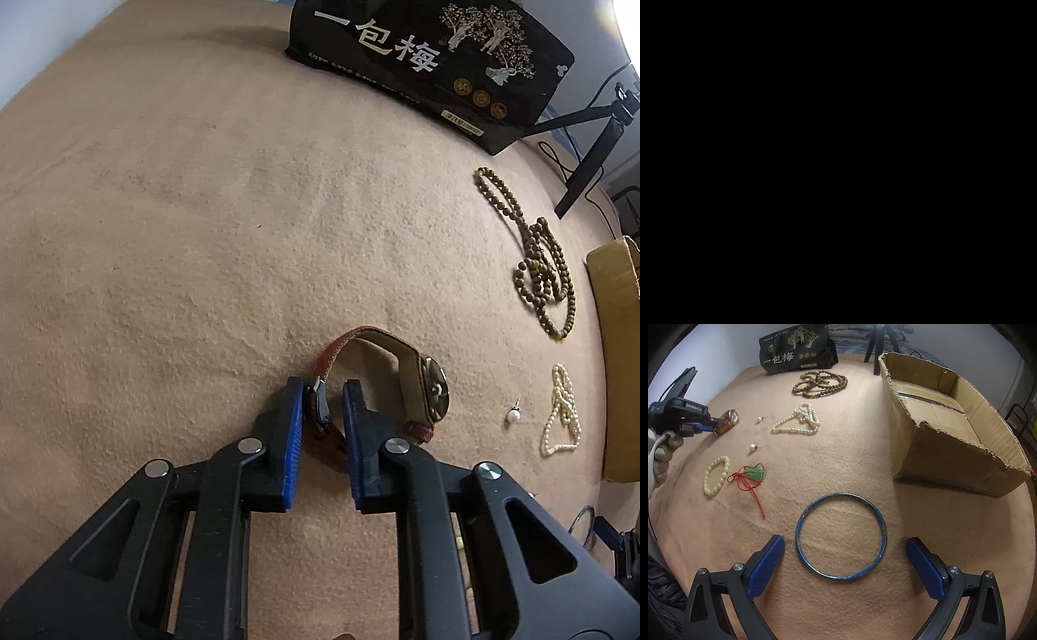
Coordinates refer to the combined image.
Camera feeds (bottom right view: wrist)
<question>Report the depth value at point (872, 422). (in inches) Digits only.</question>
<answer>6.4</answer>
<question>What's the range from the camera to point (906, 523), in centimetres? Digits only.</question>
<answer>11.0</answer>
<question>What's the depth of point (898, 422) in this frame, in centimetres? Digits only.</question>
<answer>9.2</answer>
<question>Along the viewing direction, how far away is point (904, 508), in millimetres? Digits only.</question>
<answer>116</answer>
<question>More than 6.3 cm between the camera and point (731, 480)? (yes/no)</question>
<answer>yes</answer>
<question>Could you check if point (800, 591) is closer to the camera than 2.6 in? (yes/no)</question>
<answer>no</answer>
